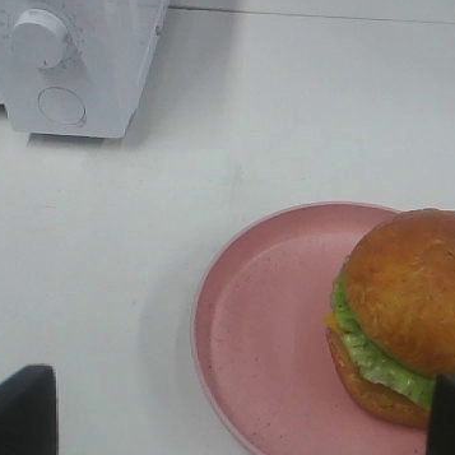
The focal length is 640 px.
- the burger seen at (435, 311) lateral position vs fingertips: right: 96 mm
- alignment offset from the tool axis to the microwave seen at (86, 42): left: 107 mm, up: 47 mm
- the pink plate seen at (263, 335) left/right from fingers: right: 13 mm
